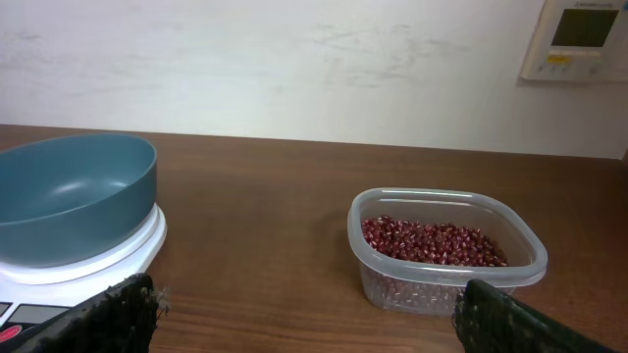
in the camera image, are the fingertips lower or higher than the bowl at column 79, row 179 lower
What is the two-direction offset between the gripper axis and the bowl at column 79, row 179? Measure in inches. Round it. 11 to the left / 3 down
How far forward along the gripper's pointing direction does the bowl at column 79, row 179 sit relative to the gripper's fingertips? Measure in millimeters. 255
